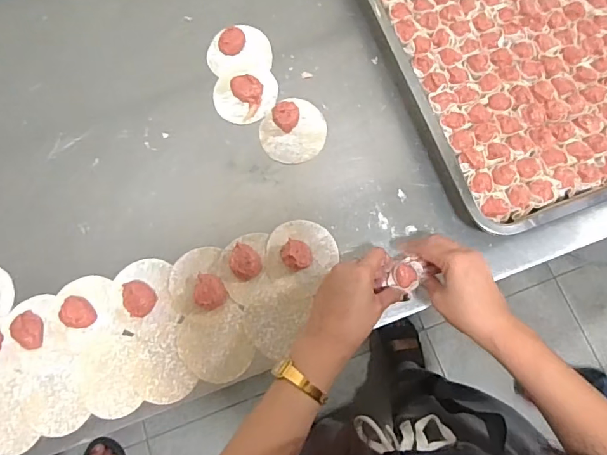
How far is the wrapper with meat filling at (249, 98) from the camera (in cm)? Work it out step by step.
Edges: (212, 98), (277, 98)
Physical span ≈ 8.3 cm
Apparent span = 277 − 212 = 65 px
Focal length ≈ 470 px
Depth = focal length × physical span / apparent span = 470 × 8.3 / 65 = 60.0 cm
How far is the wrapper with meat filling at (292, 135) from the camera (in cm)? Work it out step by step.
Edges: (258, 131), (327, 131)
Physical span ≈ 8.5 cm
Apparent span = 327 − 258 = 69 px
Depth = focal length × physical span / apparent span = 470 × 8.5 / 69 = 57.9 cm
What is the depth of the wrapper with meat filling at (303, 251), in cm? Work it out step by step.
Edges: (266, 251), (339, 251)
Physical span ≈ 8.3 cm
Apparent span = 339 − 266 = 73 px
Depth = focal length × physical span / apparent span = 470 × 8.3 / 73 = 53.4 cm
